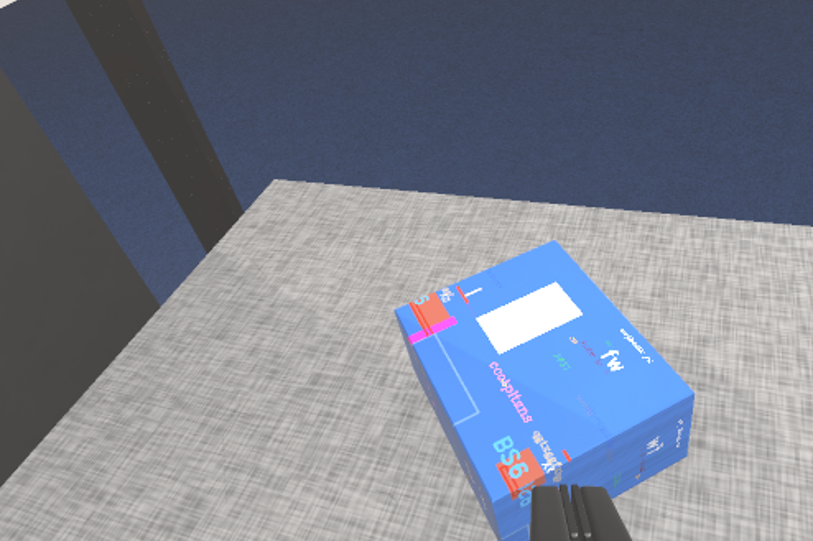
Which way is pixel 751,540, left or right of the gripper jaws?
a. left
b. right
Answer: b.
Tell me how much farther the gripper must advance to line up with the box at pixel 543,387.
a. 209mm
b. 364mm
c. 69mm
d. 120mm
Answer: d.
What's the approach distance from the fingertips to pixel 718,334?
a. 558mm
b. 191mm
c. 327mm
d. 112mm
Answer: b.
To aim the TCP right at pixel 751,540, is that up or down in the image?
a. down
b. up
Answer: a.
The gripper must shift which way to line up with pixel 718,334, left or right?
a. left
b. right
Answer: b.
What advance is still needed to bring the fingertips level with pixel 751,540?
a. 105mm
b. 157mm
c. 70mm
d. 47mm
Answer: a.
